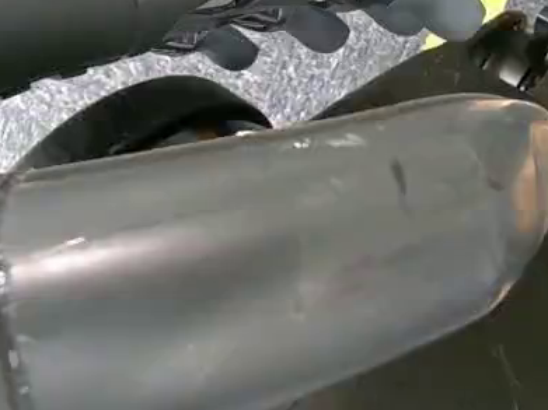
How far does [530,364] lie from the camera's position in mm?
115

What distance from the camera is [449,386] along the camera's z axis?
0.11 metres

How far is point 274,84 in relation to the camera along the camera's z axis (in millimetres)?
743

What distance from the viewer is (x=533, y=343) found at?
0.12 meters

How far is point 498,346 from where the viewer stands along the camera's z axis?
11.7cm

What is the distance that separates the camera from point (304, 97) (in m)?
0.72

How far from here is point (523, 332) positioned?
0.393ft

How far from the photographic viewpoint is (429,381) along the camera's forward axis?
0.11 metres
